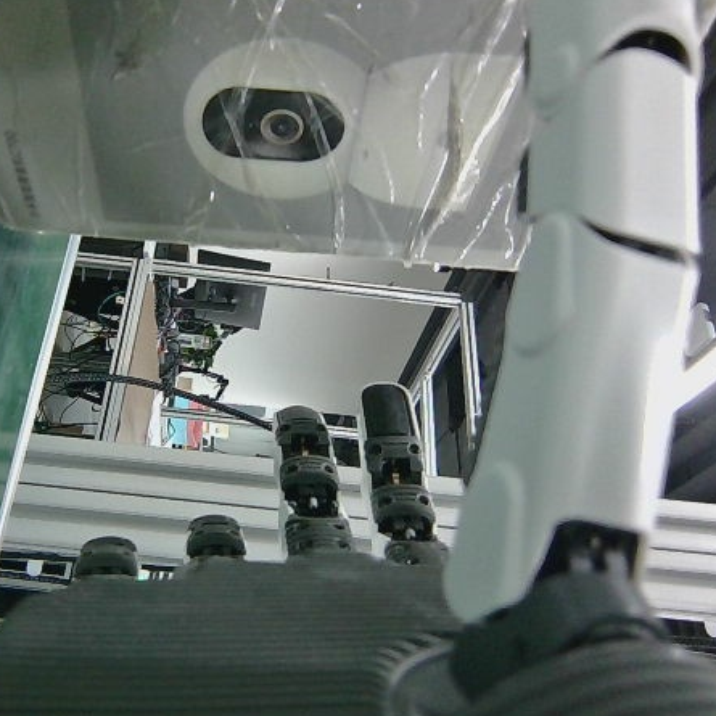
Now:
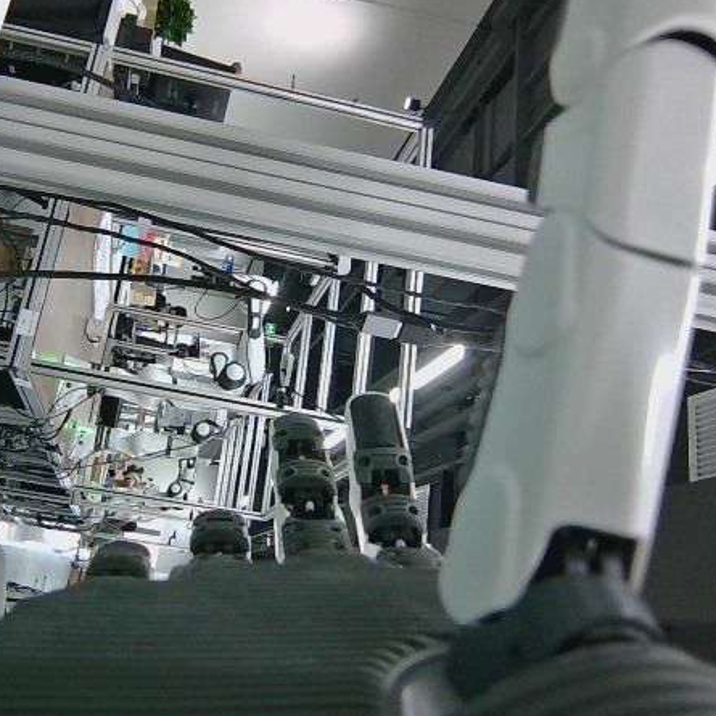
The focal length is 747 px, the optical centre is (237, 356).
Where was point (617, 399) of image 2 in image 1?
moved
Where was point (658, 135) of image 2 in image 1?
moved
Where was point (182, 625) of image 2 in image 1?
on the gripper
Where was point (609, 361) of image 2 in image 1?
moved
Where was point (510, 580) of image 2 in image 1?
on the gripper
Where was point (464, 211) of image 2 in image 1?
hidden
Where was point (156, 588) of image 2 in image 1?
on the gripper
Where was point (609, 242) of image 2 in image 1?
moved
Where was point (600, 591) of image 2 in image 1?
on the gripper
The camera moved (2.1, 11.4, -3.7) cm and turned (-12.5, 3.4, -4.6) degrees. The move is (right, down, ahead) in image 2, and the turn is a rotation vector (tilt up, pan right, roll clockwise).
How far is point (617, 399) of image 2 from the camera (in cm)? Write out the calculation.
In image 1: it moved, so can't triangulate
Depth ≈ 9.2 cm
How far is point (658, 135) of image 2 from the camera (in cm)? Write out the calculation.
In image 1: it moved, so can't triangulate
Depth ≈ 9.6 cm
